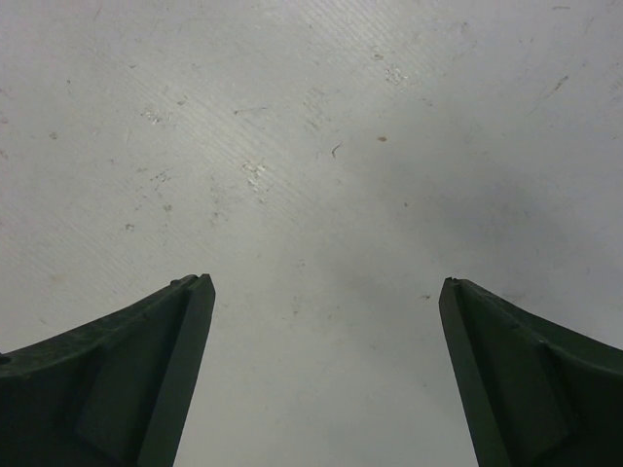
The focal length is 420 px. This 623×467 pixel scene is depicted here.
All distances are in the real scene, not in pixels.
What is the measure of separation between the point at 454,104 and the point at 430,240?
0.083m

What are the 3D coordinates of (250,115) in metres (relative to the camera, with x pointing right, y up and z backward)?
(-0.037, 0.073, -0.262)

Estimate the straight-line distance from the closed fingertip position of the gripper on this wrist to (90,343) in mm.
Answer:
80

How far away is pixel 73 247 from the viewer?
1.040ft

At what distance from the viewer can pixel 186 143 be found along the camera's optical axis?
0.276 m

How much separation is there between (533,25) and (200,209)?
226 mm

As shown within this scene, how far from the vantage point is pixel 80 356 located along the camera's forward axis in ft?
0.257

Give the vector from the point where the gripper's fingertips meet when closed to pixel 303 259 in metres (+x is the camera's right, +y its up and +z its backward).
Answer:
(-0.010, 0.001, -0.135)

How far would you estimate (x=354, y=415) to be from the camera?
1.037 ft

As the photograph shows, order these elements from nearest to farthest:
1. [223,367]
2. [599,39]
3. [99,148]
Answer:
[599,39] < [99,148] < [223,367]

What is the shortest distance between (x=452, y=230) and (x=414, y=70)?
0.098m

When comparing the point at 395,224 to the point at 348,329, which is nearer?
the point at 395,224

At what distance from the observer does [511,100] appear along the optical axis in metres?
0.230

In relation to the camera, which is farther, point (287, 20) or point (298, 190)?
point (298, 190)

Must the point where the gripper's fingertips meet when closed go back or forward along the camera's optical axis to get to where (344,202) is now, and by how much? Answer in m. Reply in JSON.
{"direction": "forward", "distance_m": 0.118}

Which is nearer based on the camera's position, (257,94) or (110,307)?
(257,94)

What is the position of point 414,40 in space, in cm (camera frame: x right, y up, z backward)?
(5.7, 10.7, -23.1)

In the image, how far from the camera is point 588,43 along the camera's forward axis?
21.4 cm

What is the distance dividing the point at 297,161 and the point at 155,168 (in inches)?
3.82

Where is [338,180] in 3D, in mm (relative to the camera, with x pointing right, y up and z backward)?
(17, 33, -264)

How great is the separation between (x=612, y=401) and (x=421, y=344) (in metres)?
0.237

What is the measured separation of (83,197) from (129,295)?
0.253 feet

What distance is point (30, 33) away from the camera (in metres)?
0.273

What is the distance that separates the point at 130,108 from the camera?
27.5 centimetres

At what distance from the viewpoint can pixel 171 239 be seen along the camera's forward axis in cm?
29.9

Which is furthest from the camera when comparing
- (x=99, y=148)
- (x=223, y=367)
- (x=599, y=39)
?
(x=223, y=367)

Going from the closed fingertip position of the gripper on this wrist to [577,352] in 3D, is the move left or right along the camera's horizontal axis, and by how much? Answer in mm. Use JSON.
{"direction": "right", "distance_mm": 46}
